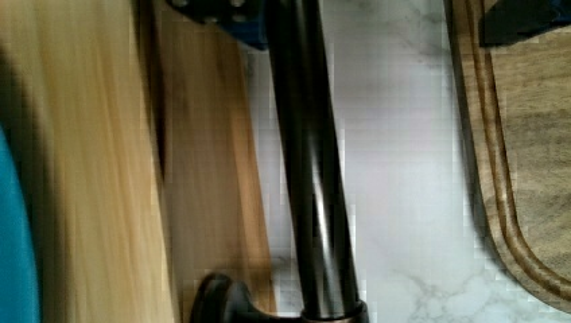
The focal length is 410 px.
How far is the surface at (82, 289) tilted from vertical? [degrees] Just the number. 89
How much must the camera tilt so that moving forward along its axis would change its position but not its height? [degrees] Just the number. 80
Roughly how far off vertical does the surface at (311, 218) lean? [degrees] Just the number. 86
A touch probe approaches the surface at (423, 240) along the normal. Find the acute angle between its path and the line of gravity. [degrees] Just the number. 0
